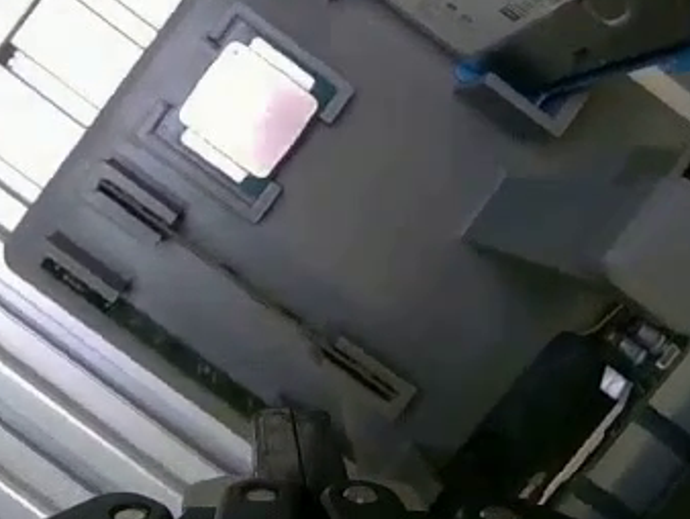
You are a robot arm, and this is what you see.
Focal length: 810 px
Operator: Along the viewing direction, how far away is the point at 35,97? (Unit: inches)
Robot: ~12.0 in
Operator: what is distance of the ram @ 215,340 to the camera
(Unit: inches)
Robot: ~12.6 in
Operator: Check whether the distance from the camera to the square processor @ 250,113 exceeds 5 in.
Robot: Yes
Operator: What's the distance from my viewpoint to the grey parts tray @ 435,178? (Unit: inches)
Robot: ~12.7 in
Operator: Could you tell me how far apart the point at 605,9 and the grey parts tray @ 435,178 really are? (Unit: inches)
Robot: ~4.7 in
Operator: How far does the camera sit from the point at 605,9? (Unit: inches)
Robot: ~8.4 in
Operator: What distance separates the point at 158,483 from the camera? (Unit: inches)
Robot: ~13.0 in
